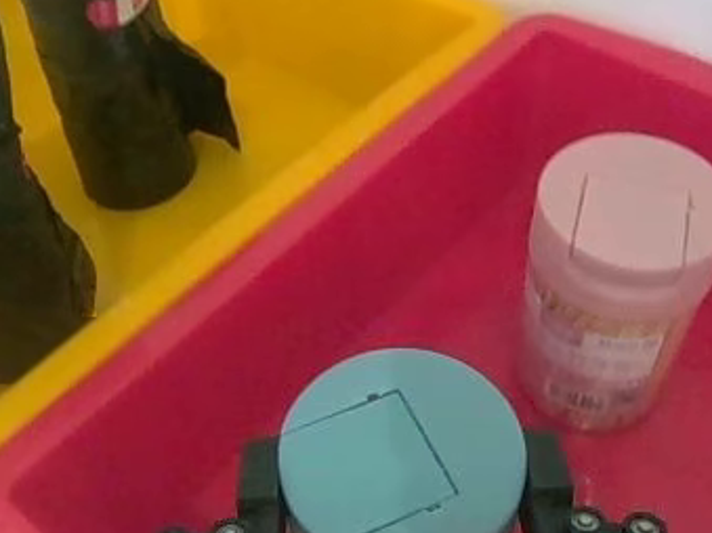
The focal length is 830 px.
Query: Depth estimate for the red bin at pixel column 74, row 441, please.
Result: It's 18.7 centimeters away.
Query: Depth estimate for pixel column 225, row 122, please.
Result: It's 33.3 centimeters away.
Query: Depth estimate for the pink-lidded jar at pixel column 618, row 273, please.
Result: It's 19.7 centimeters away.
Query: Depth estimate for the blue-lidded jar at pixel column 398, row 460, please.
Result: It's 15.3 centimeters away.
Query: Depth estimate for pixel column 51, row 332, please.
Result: It's 26.1 centimeters away.
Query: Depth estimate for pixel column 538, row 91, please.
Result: It's 29.4 centimeters away.
